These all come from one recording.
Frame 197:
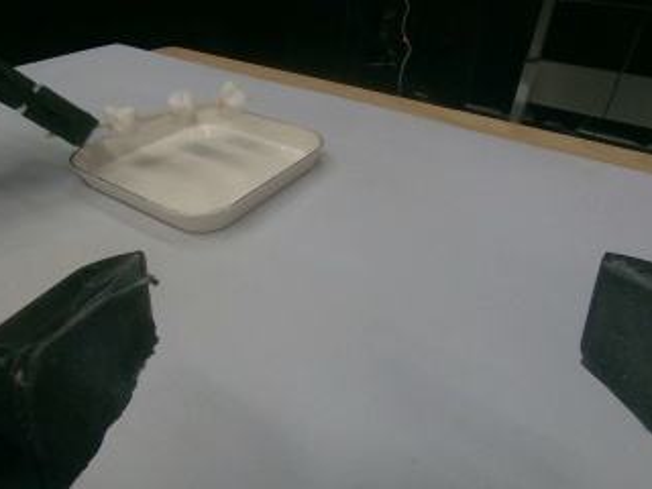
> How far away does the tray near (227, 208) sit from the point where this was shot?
Maybe 27.0 cm.
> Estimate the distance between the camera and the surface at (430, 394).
The depth is 19.0 cm.
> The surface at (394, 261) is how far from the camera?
Roughly 26.1 cm from the viewpoint.
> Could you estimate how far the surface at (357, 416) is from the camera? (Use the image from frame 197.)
Its depth is about 18.1 cm.
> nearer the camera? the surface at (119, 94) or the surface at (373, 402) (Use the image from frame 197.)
The surface at (373, 402) is in front.
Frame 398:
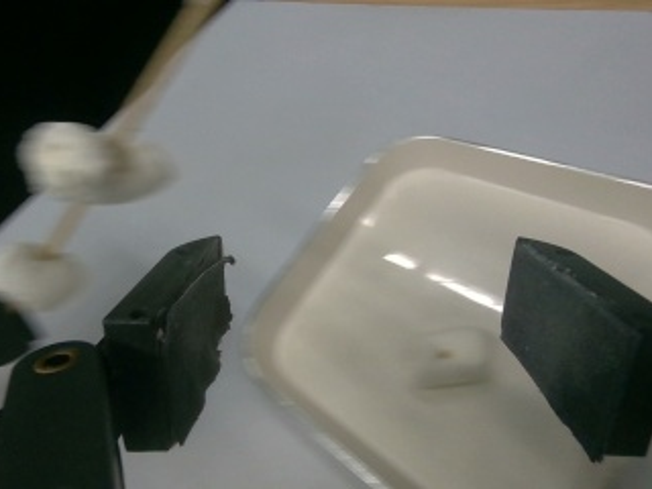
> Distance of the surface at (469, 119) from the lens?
About 25.6 cm from the camera.
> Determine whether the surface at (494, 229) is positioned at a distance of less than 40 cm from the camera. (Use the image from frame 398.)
Yes.
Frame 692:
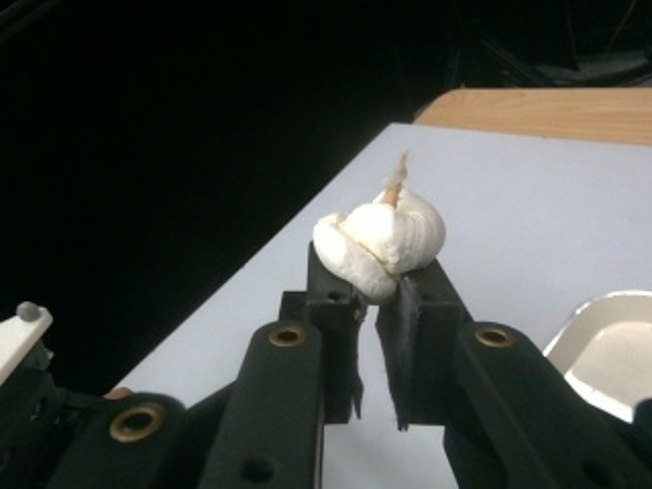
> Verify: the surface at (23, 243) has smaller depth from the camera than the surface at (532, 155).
No.
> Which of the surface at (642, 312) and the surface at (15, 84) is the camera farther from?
That would be the surface at (15, 84).
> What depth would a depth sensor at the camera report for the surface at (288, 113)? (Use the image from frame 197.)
Roughly 44.7 cm from the viewpoint.
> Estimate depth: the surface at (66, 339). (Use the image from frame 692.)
About 93.1 cm from the camera.
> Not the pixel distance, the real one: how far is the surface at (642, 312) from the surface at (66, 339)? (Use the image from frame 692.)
~101.7 cm
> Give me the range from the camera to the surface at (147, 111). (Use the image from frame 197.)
44.4 cm.
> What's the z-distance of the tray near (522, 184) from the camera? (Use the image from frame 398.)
I'd estimate 21.1 cm.
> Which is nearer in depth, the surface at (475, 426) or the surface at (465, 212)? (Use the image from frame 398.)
That would be the surface at (475, 426).
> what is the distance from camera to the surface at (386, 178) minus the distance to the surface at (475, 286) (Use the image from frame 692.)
Close to 15.6 cm.
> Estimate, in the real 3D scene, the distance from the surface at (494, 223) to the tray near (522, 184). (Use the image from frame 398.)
roughly 2.3 cm
